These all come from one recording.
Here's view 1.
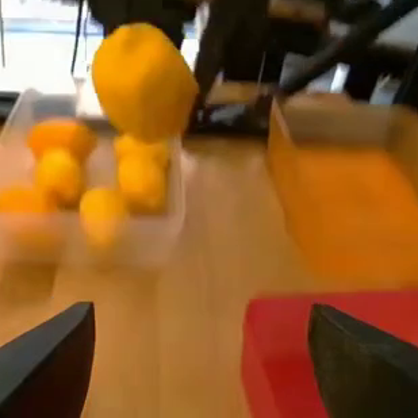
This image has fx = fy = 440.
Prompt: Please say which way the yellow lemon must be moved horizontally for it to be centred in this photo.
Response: right

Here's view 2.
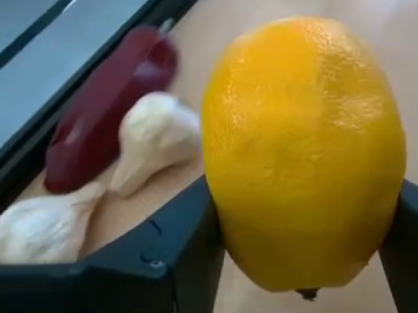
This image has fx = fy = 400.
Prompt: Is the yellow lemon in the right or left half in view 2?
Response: right

